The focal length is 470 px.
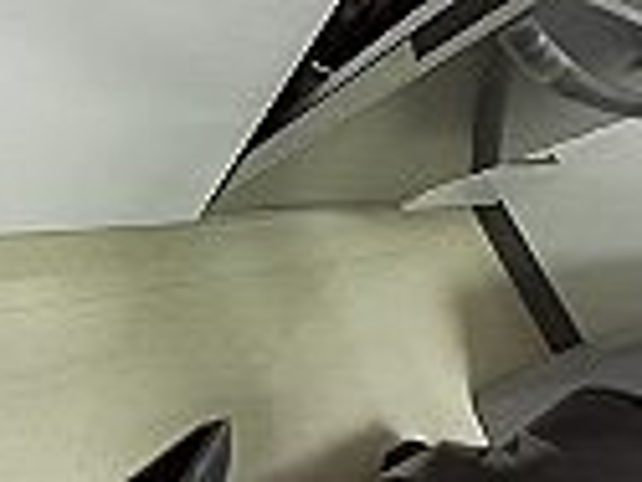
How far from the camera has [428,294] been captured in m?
1.369

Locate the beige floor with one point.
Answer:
(182, 335)

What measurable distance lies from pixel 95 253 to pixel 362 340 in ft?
2.109

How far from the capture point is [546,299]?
1.538 m

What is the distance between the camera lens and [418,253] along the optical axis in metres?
1.441

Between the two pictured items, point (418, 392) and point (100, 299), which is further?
point (418, 392)

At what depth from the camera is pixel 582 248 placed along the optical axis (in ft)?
4.681

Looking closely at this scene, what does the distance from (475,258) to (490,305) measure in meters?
0.167

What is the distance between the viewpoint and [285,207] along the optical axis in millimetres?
1042

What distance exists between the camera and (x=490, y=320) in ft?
4.809

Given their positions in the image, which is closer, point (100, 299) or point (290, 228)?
point (100, 299)

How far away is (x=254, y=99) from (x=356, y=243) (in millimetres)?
713

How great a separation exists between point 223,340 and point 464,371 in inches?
27.47

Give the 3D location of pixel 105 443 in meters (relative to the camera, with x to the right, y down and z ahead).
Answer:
(-0.359, 0.338, 0.754)

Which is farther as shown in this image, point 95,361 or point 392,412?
point 392,412

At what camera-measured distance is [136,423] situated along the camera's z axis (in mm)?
792

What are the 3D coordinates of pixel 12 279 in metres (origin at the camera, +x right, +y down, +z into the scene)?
(-0.545, 0.068, 0.792)

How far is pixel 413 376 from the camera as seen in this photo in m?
1.185
